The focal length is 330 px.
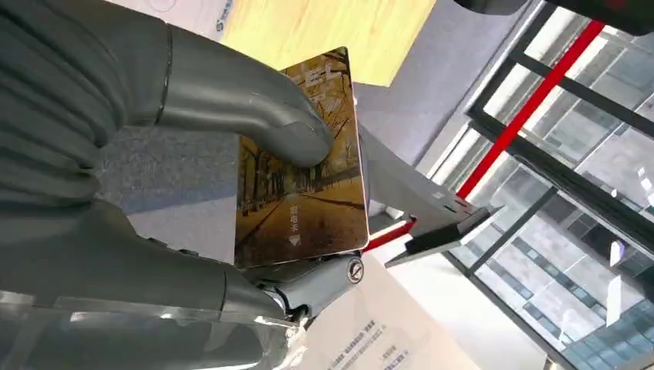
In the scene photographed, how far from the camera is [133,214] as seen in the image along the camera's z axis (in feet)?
5.127

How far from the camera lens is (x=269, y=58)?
17.18 inches

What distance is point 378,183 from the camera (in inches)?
52.33
